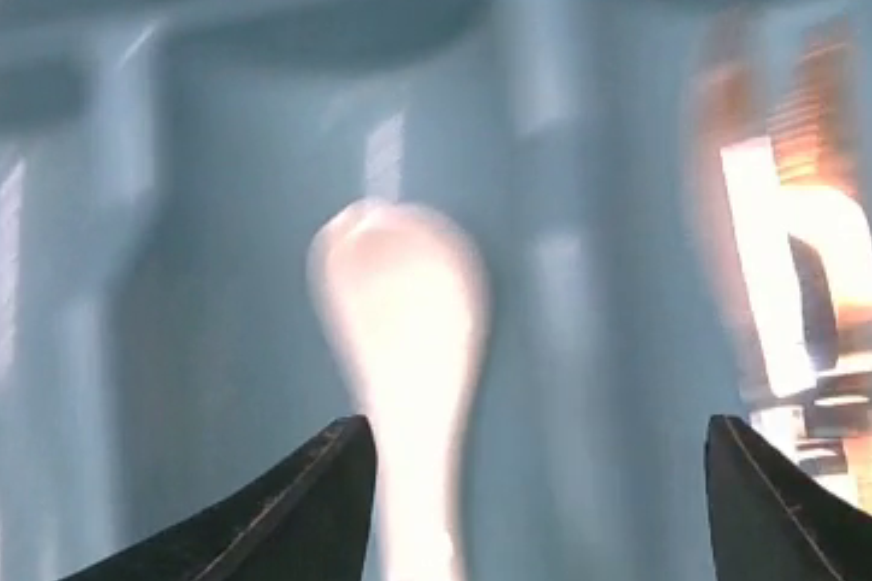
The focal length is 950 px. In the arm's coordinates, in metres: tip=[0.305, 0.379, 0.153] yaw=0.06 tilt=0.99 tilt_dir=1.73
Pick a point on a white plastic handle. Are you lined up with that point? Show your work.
White plastic handle: pixel (393, 273)
Where the gripper would land, going straight down: (593, 436)
Error right in the picture ≈ -0.065 m
Error up in the picture ≈ 0.048 m
Picture right, in the arm's axes = (cos(yaw), sin(yaw)) = (cos(0.06), sin(0.06)) = (0.998, 0.060)
Picture up, in the arm's axes = (-sin(yaw), cos(yaw)) = (-0.060, 0.998)
Move = error right × picture right + error up × picture up = -0.065 × (0.998, 0.060) + 0.048 × (-0.060, 0.998) = (-0.068, 0.044) m
New position = tip + move = (0.305, 0.379) + (-0.068, 0.044) = (0.237, 0.423) m
Distance to move = √((-0.068)² + 0.044²) = 0.081 m
Lined up (within 0.02 m)? 0.081 ≥ 0.02, so no
